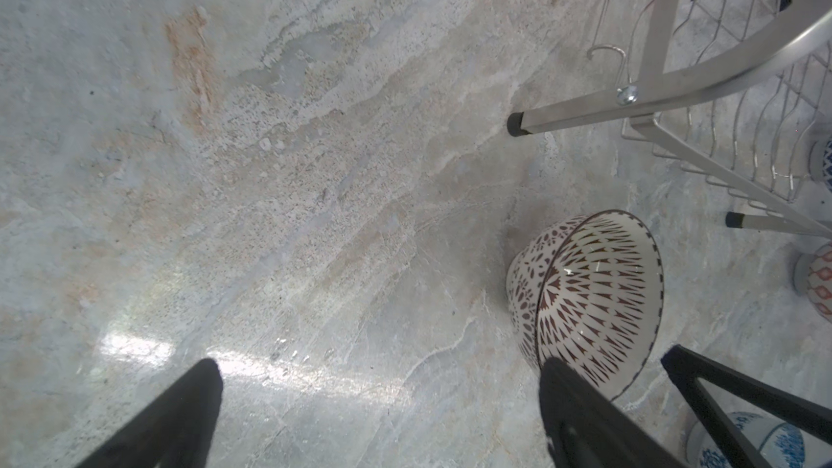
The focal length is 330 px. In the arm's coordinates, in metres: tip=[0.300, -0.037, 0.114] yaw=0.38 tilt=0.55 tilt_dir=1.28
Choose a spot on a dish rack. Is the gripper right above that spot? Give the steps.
Dish rack: at (709, 92)
Going straight down, the gripper lands at: (312, 273)
Gap right in the image ≈ 0.141 m
Gap up in the image ≈ 0.085 m
Image right, in the arm's axes = (cos(yaw), sin(yaw)) = (cos(0.38), sin(0.38)) = (0.929, 0.371)
Image up, in the arm's axes = (-sin(yaw), cos(yaw)) = (-0.371, 0.929)
Move = gap right × image right + gap up × image up = 0.141 × (0.929, 0.371) + 0.085 × (-0.371, 0.929) = (0.099, 0.131) m
Target = tip + move = (0.300, -0.037) + (0.099, 0.131) = (0.399, 0.094) m
Distance to move = √(0.099² + 0.131²) = 0.164 m
Lined up (within 0.02 m)? 0.164 ≥ 0.02, so no
